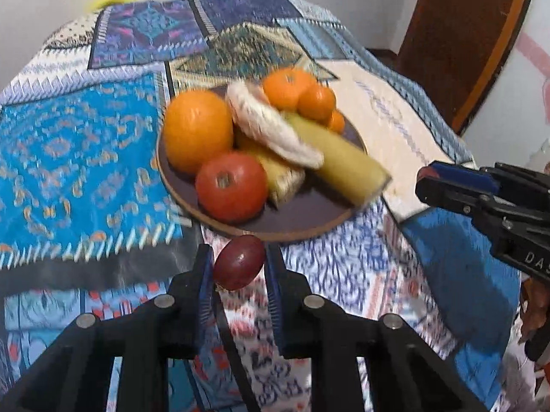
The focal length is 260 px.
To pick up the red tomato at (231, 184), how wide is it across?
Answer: I'd estimate 1.9 inches.
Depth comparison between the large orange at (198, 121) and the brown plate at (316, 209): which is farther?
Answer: The brown plate is deeper.
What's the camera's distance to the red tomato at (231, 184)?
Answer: Roughly 6.5 inches from the viewpoint.
